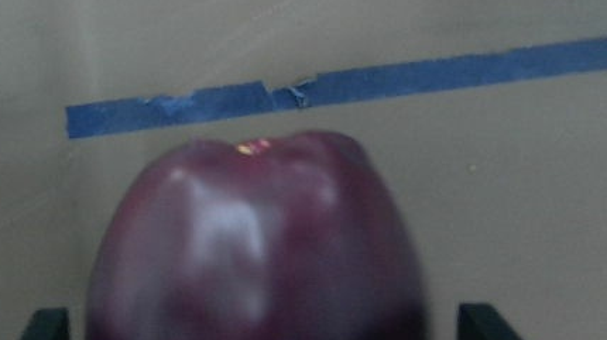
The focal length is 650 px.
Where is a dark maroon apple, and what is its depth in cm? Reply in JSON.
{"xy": [256, 296], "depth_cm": 17.2}
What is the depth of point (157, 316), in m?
0.178
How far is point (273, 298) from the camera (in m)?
0.173
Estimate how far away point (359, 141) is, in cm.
19.9
